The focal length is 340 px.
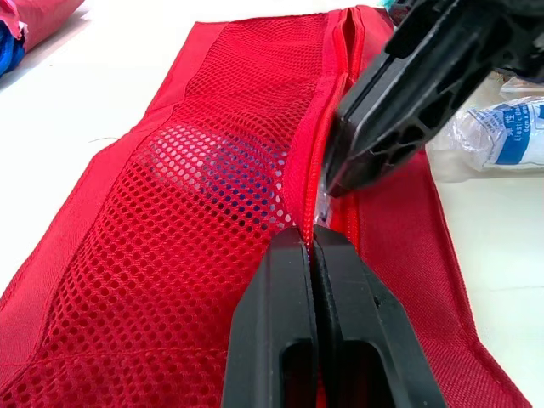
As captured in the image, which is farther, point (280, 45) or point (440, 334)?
point (280, 45)

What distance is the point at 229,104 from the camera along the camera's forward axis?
16.8cm

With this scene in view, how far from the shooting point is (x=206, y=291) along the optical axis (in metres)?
0.098

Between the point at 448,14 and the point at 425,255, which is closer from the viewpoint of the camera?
the point at 448,14

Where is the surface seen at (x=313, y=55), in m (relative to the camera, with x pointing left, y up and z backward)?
(-0.022, 0.079, -0.178)

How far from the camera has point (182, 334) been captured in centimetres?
9.1

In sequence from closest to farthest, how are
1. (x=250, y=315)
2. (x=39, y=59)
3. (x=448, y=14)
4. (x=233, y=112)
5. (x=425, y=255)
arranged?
(x=250, y=315) → (x=448, y=14) → (x=425, y=255) → (x=233, y=112) → (x=39, y=59)

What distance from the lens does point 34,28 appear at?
31.4cm

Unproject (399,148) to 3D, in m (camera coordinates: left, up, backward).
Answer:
(-0.042, 0.019, -0.111)

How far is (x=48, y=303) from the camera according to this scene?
10.3 cm

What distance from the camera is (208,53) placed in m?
0.215

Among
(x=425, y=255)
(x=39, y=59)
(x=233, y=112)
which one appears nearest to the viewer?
(x=425, y=255)

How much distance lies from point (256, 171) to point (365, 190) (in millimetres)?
45

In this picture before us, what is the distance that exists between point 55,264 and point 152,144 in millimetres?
65

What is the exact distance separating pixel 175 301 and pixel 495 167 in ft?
0.469

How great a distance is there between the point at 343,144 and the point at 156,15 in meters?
0.331

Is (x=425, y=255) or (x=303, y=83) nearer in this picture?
(x=425, y=255)

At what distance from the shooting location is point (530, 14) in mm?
95

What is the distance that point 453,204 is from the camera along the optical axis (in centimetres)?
13.3

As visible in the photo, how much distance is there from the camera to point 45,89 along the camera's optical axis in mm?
258

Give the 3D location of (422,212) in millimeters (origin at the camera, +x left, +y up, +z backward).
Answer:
(-59, -3, -132)

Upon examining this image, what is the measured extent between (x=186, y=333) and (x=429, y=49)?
10.7 cm

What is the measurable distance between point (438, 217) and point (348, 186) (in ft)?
0.131
